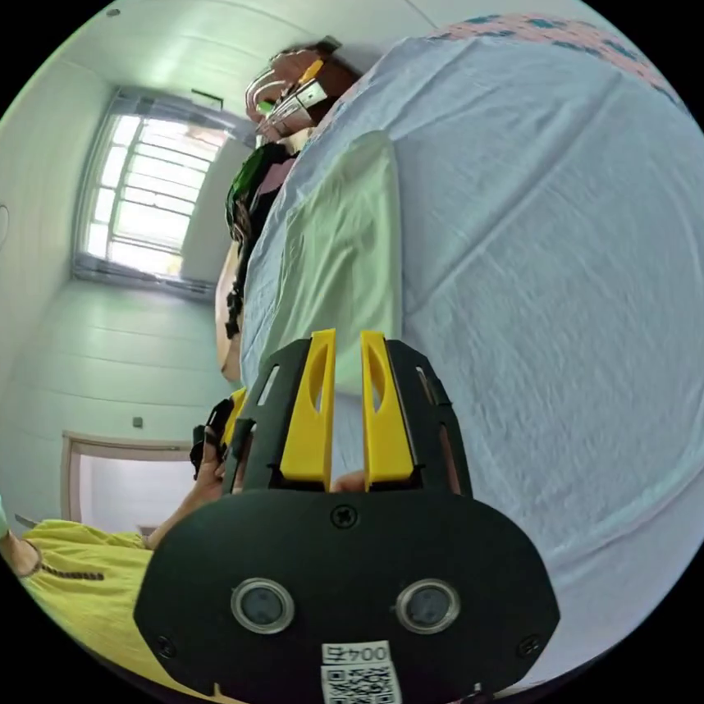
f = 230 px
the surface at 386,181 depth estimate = 25 cm.
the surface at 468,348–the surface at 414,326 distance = 6 cm.
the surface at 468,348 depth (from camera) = 18 cm.
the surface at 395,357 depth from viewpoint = 10 cm.
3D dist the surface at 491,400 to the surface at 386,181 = 28 cm.
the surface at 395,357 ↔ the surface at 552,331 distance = 14 cm.
